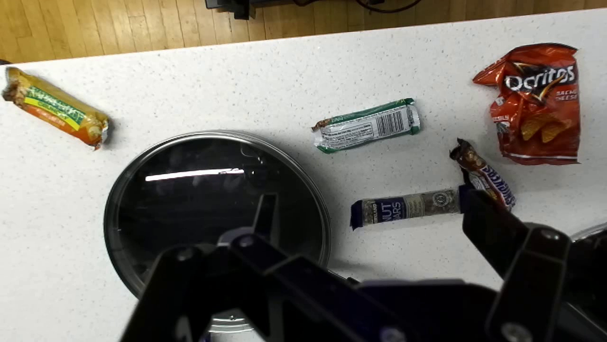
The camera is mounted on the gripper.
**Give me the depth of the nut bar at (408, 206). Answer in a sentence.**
From where the picture was taken, the nut bar at (408, 206) is about 18.2 inches away.

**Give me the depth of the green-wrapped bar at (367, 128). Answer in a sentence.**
From where the picture was taken, the green-wrapped bar at (367, 128) is about 16.7 inches away.

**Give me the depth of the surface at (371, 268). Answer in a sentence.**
From where the picture was taken, the surface at (371, 268) is about 20.4 inches away.

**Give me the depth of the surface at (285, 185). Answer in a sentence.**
From where the picture was taken, the surface at (285, 185) is about 18.4 inches away.

